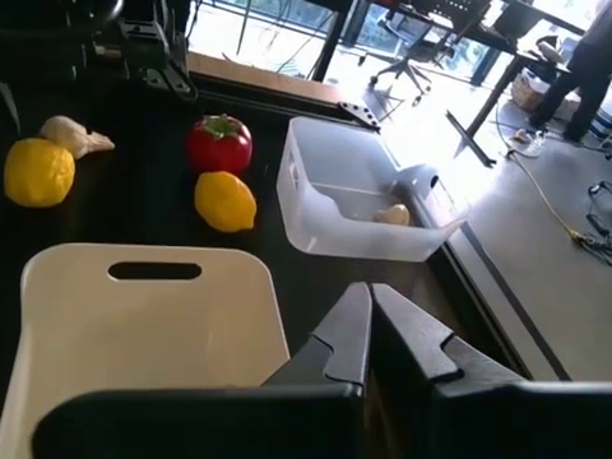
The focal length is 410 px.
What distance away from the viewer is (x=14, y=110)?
360 mm

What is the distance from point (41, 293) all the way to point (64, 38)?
15.6cm

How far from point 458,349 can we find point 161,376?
265mm

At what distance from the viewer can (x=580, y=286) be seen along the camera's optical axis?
7.119ft

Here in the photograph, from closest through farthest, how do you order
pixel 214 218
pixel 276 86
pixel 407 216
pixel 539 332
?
pixel 214 218 < pixel 407 216 < pixel 276 86 < pixel 539 332

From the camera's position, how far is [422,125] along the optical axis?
3116 millimetres

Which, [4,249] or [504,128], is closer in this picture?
[4,249]

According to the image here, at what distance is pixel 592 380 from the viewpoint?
1660 millimetres

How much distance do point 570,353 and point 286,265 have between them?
185.2 cm

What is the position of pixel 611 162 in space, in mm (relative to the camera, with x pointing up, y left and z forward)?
(696, -3169, 4066)

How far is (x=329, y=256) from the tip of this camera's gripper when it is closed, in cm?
33.2

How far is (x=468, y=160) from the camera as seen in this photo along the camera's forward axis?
293.3 centimetres

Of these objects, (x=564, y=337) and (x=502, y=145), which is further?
(x=502, y=145)

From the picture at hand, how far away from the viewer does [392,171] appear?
0.56 meters

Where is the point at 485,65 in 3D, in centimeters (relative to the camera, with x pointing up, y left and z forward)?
(162.5, -177.7, 398.7)

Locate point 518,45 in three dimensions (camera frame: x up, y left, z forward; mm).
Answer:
(1217, -1401, 2633)

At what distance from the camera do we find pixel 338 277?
16.66 inches

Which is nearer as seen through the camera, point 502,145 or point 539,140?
point 502,145

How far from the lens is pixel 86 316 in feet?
0.92

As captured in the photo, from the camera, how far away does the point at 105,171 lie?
1.388 ft

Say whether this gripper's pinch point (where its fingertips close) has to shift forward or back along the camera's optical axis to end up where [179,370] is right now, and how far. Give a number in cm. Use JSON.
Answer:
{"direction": "forward", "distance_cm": 18.6}

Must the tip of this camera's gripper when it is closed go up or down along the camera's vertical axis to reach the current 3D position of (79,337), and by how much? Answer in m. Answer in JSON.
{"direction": "down", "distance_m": 0.052}

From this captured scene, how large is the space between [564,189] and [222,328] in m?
3.52

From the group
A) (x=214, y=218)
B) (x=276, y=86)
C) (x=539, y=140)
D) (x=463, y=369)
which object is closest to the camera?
(x=463, y=369)

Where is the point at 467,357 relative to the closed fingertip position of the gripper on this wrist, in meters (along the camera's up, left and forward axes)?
(-0.002, -0.007, -0.043)

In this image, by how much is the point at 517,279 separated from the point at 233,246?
1997 mm

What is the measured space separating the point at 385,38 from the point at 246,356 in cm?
357.7
